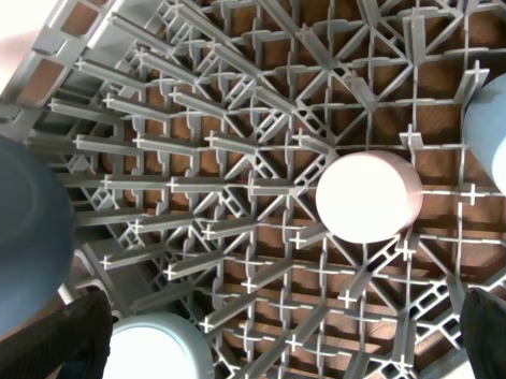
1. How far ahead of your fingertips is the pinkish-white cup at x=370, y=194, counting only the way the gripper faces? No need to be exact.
0.13 m forward.
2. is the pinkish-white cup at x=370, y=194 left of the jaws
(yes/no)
no
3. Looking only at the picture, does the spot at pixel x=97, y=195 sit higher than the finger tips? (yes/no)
Yes.
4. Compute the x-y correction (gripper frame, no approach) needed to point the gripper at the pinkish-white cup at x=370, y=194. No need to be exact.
0.05 m right, 0.02 m down.
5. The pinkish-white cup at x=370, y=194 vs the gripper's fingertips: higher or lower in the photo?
Higher.
